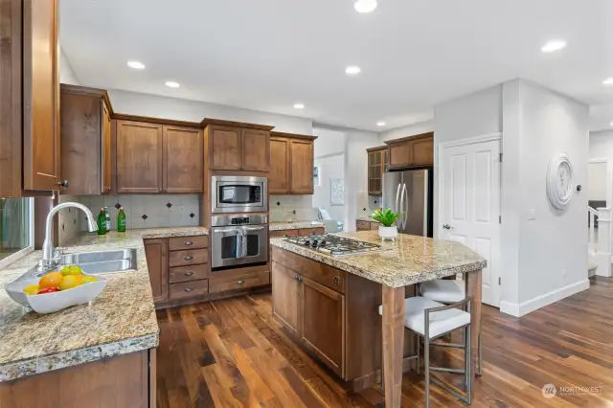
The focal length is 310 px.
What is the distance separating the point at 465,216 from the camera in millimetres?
4020

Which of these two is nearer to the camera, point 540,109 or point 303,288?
point 303,288

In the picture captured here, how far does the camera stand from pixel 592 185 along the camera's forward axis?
6145mm

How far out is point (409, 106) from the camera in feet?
15.1

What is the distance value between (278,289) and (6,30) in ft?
8.45

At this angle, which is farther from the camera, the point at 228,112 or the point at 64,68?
the point at 228,112

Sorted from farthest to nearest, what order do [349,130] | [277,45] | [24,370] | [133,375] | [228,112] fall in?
[349,130] → [228,112] → [277,45] → [133,375] → [24,370]

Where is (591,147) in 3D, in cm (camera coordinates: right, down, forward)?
(569, -112, 617)

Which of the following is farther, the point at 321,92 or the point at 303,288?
the point at 321,92

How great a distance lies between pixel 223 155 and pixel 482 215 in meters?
3.34

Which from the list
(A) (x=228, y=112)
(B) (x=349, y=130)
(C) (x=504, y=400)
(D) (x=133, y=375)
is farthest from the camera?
(B) (x=349, y=130)

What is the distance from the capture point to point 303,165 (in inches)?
195

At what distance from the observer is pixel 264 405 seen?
198 cm

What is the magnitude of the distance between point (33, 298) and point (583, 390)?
3.19 metres

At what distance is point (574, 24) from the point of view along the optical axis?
236cm

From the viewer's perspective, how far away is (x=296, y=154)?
16.0 ft

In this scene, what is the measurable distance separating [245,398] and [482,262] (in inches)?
71.5

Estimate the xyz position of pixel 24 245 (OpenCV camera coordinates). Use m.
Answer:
(-2.05, 0.30, 2.24)

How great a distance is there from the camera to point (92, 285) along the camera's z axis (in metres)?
1.19

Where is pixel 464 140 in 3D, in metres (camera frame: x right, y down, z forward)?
(2.04, -0.83, 4.00)

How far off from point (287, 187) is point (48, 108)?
3.72 m

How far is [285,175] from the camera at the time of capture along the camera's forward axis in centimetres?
480

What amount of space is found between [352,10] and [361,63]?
922 mm
